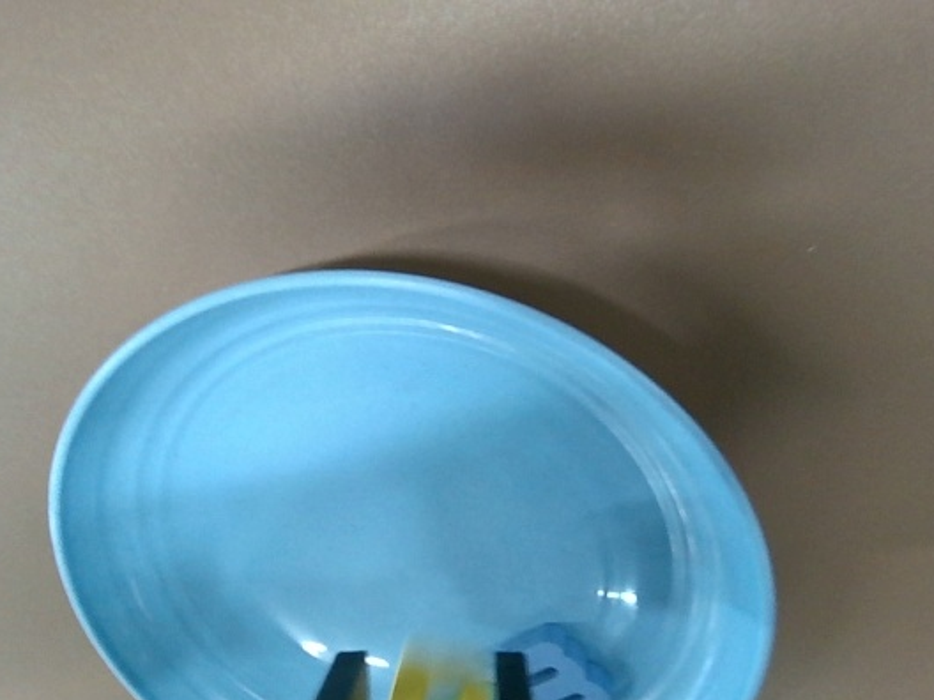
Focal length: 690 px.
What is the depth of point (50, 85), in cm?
15.4
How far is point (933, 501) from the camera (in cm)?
17.0
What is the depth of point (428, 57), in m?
0.140
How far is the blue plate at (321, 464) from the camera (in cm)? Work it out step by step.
Physical size ≈ 18.0 cm
Edge pixels: (50, 513), (754, 519)
Size in the image = √((754 − 50)² + (519 − 513)²) = 704 px
Distance = focal length × physical size / size in the image = 690 × 18.0 / 704 = 17.6 cm
